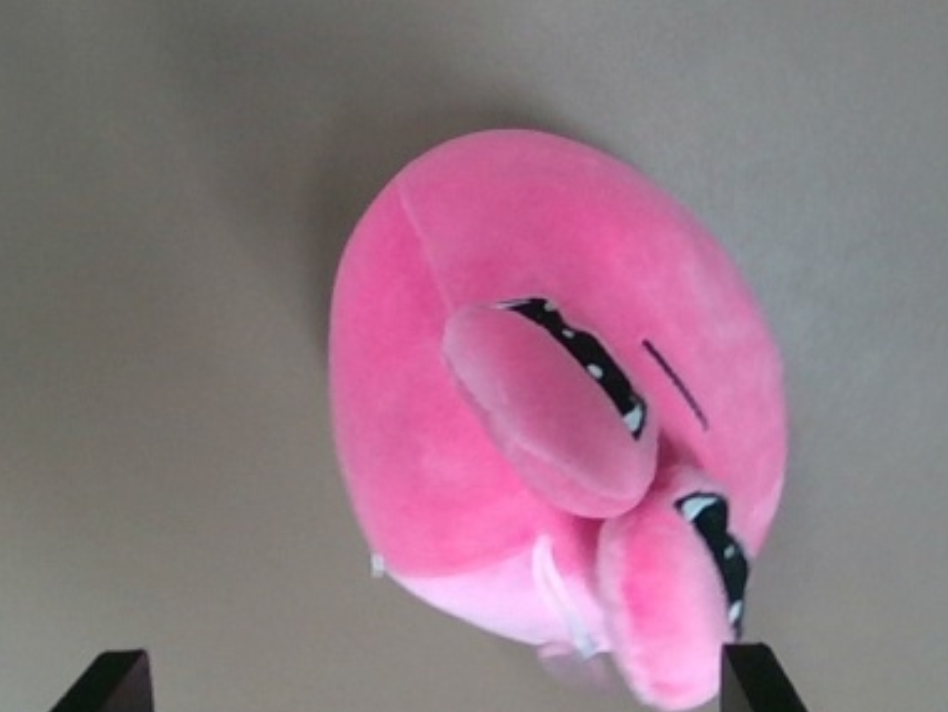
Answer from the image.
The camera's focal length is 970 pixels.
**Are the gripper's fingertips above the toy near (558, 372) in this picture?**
No.

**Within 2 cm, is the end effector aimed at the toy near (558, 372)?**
no

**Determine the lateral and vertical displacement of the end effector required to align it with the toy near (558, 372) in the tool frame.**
Go 2.5 cm right and 3.8 cm up.

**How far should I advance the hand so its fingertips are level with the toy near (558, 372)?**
Roughly 7.0 cm ahead of the tips.

